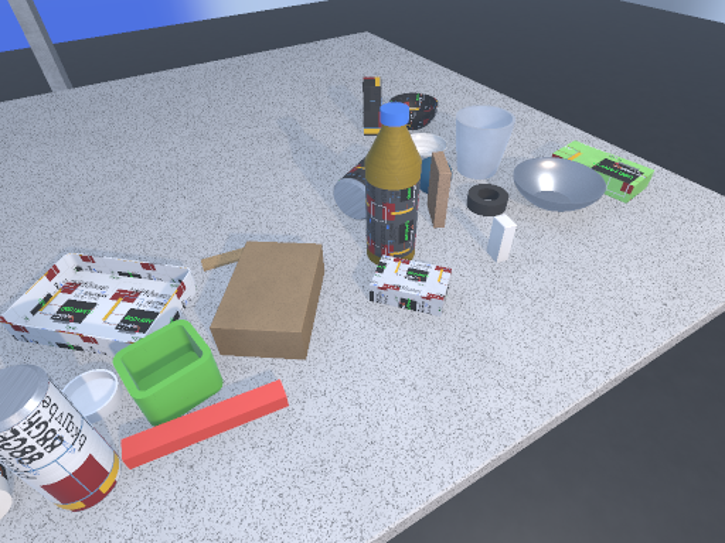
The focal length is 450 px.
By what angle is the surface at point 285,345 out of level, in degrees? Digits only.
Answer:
90
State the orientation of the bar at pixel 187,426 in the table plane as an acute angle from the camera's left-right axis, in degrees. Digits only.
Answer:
24
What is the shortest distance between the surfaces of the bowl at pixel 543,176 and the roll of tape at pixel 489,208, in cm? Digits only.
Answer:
1.4
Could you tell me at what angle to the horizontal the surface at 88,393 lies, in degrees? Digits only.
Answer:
0
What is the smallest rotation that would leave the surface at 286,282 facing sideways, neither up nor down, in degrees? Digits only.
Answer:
90
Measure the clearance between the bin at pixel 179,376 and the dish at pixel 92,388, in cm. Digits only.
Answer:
0.8
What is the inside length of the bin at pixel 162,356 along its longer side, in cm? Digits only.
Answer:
6.0
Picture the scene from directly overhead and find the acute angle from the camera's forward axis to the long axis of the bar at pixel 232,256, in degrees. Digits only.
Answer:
67
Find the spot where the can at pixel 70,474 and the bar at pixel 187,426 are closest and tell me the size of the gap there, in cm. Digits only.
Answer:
0.5
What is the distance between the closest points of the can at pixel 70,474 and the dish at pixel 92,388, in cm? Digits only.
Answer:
2.9
